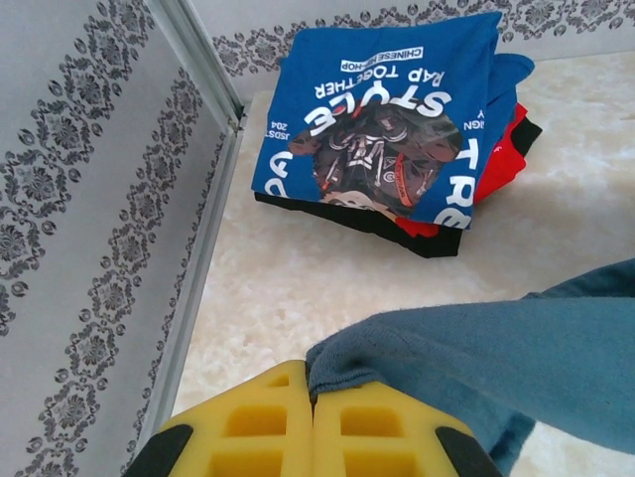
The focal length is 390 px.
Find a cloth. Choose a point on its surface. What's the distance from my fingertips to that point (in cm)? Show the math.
Where the fingertips would meet: pixel (314, 384), depth: about 9.4 cm
Cloth: pixel (380, 113), depth: about 38.9 cm
Ahead = object depth - fingertip depth = 38.9 - 9.4 = 29.5 cm
Right of the fingertips: about 6.9 cm
Down from the fingertips: about -16.2 cm
Total distance = sqrt(ahead^2 + right^2 + down^2) = sqrt(29.5^2 + 6.9^2 + (-16.2)^2) = 34.4 cm
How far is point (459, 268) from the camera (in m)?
0.423
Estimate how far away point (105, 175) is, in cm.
42.4
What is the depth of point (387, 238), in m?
0.451
